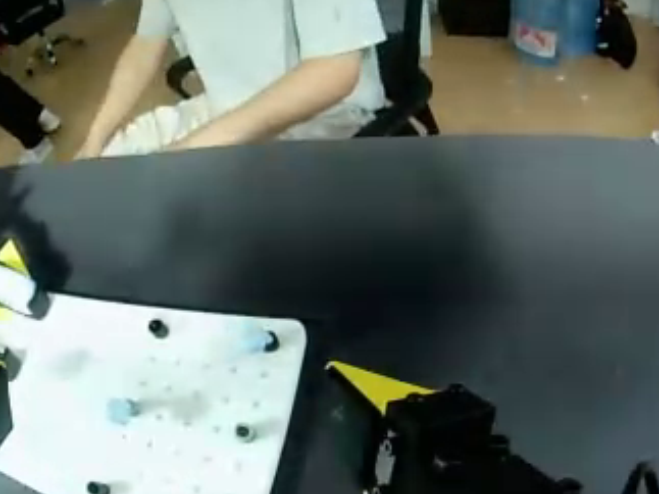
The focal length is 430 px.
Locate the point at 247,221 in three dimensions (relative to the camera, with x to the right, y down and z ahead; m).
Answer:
(-0.066, -0.021, 0.347)

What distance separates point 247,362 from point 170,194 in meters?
0.192

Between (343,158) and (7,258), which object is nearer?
(7,258)

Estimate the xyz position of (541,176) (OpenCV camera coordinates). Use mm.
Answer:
(188, -54, 338)

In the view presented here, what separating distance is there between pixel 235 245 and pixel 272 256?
33 mm

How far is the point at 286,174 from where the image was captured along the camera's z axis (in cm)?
37.5

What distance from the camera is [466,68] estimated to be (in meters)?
1.718

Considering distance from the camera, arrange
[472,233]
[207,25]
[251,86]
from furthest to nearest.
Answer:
[251,86], [207,25], [472,233]

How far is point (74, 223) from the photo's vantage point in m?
0.371

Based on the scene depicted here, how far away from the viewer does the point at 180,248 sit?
0.339 metres

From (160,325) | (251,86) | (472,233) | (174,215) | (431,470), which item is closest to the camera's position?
(431,470)

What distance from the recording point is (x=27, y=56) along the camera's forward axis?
2762 millimetres

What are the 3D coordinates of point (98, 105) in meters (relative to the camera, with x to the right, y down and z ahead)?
(-1.195, -0.772, 1.980)

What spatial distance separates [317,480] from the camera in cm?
22.5

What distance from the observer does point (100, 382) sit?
0.261 metres

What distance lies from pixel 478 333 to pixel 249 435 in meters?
0.155

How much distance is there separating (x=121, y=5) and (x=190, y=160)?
3.663 meters

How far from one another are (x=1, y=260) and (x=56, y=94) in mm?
2527

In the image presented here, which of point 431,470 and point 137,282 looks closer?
point 431,470

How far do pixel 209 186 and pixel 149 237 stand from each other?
2.81 inches

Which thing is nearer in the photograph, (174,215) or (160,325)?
(160,325)

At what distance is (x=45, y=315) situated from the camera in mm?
296

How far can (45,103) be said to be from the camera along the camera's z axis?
2132 mm
